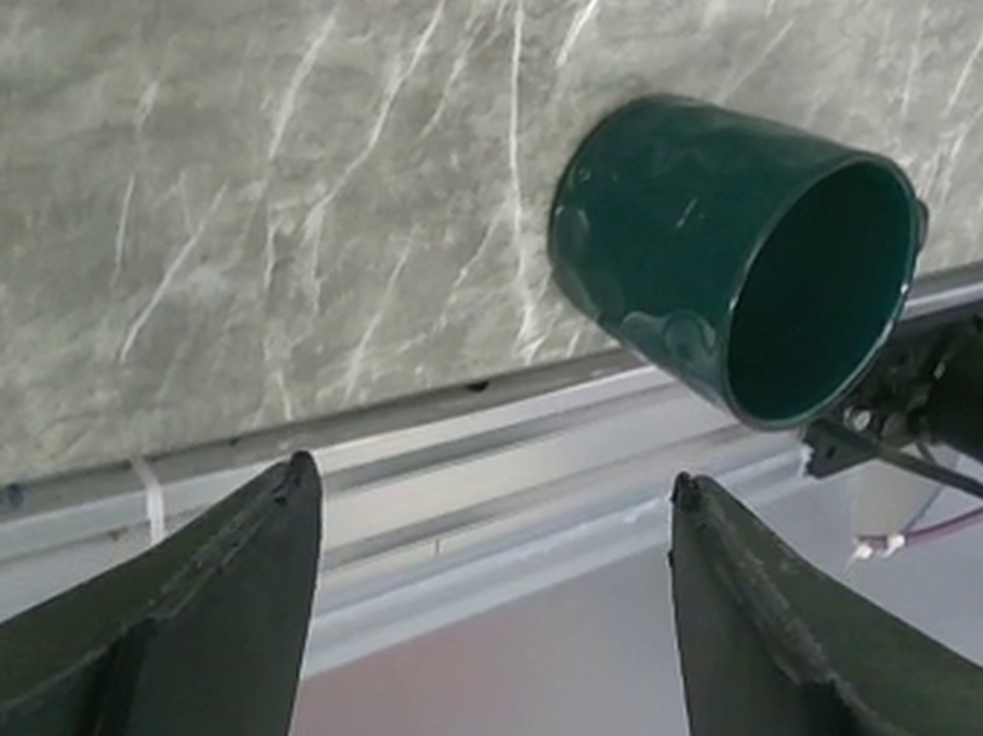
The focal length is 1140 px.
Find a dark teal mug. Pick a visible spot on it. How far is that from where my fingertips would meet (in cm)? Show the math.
Where the fingertips would meet: at (494, 492), depth ≈ 14.9 cm
Dark teal mug: at (734, 248), depth ≈ 31.5 cm
Ahead = object depth - fingertip depth = 31.5 - 14.9 = 16.6 cm
Right of the fingertips ≈ 6.0 cm
Down from the fingertips ≈ -4.7 cm
Distance = √(ahead² + right² + down²) = √(16.6² + 6.0² + (-4.7)²) = 18.3 cm
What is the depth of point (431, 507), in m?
0.393
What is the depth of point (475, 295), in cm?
36.6
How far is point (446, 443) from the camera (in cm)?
38.7
